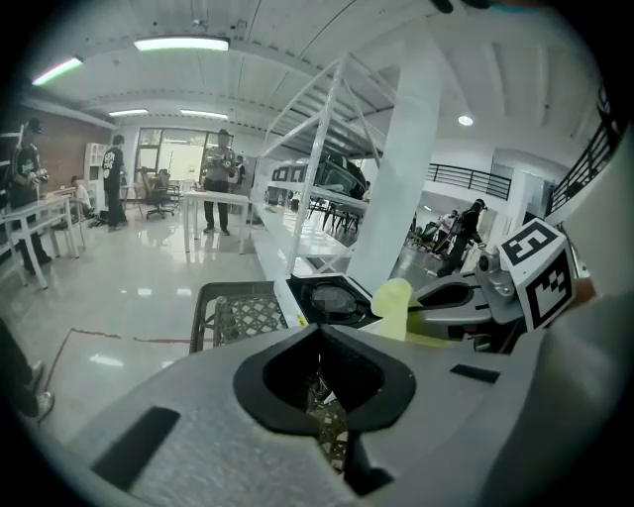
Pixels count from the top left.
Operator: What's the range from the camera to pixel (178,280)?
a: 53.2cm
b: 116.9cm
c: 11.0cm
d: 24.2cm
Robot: b: 116.9cm
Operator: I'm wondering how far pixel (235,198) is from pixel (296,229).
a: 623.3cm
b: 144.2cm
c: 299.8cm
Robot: b: 144.2cm
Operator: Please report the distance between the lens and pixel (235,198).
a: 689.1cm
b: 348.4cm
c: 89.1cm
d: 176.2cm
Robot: d: 176.2cm
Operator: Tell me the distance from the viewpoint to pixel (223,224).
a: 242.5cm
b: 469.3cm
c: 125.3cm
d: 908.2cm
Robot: a: 242.5cm
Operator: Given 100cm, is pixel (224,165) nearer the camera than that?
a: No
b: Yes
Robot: a: No
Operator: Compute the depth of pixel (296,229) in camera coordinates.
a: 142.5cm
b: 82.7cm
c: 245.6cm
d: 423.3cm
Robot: b: 82.7cm
